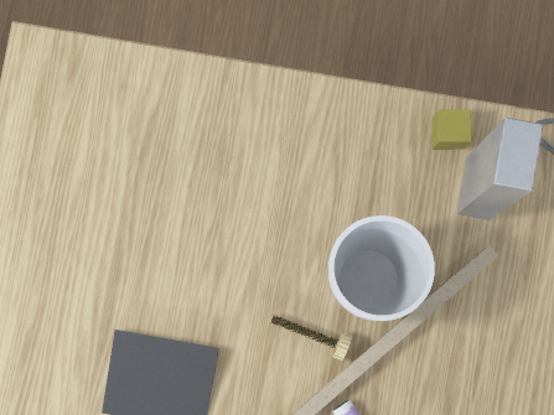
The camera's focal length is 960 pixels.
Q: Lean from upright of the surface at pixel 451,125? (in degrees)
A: 90 deg
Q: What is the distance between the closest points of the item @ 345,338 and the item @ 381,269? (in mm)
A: 15 mm
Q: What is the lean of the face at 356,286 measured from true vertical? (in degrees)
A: 90 deg
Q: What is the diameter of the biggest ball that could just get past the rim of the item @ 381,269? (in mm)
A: 59 mm
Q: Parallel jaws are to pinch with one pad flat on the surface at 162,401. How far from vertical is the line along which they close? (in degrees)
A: 13 deg
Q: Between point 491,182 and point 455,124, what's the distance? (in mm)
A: 94 mm
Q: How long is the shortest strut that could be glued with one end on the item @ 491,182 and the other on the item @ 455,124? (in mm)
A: 6 mm
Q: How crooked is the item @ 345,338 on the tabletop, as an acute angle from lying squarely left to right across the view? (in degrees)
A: 21 deg
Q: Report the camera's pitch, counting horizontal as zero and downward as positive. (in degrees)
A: 80 deg
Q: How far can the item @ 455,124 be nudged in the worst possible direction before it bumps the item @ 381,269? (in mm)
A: 75 mm
